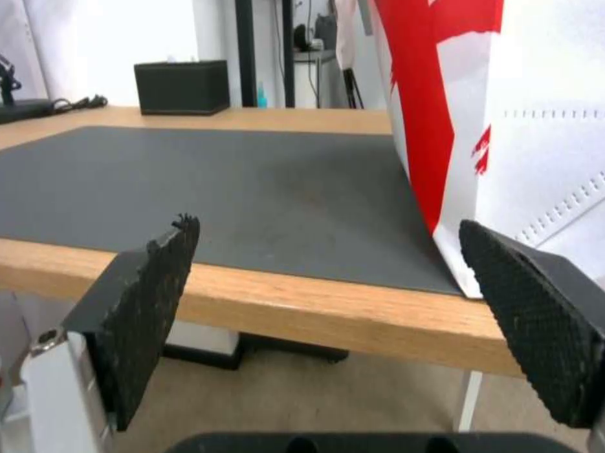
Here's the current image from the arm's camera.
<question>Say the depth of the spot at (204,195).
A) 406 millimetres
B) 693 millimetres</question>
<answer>A)</answer>
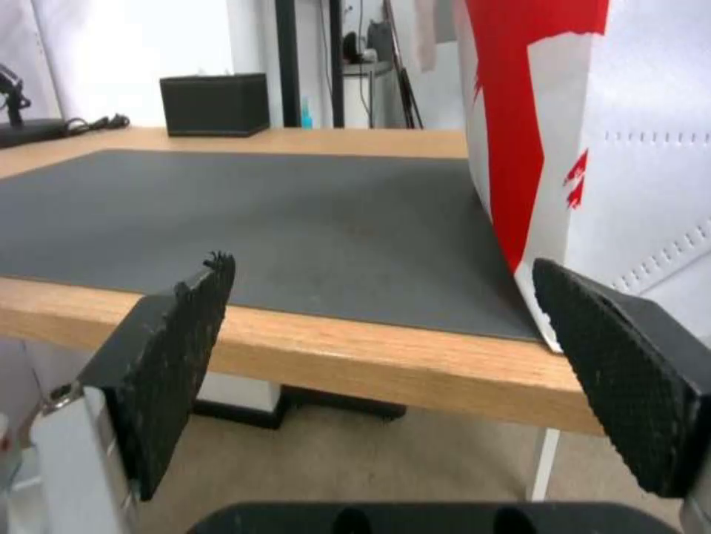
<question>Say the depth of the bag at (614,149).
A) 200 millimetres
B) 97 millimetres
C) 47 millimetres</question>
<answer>A)</answer>
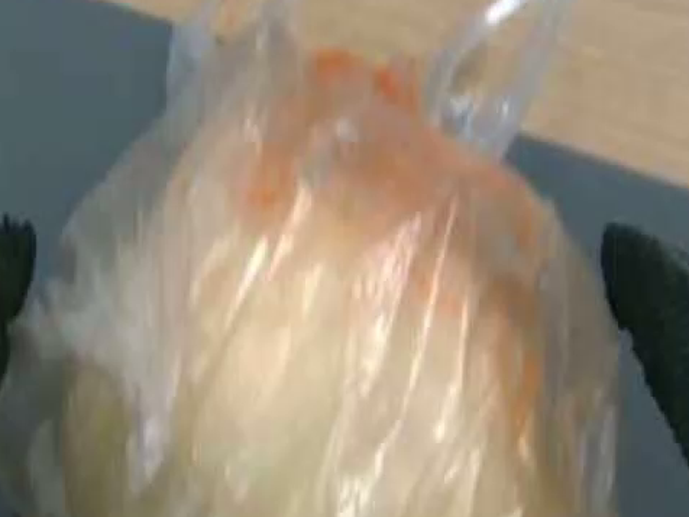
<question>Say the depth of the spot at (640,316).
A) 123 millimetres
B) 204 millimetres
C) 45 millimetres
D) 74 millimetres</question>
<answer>A)</answer>
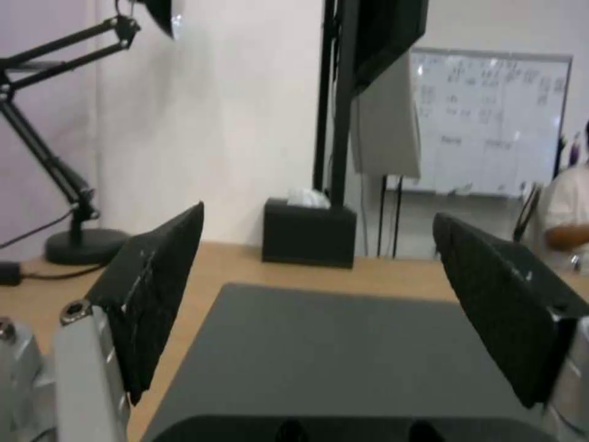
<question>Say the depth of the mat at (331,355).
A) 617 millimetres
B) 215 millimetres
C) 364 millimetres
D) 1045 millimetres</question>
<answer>C)</answer>
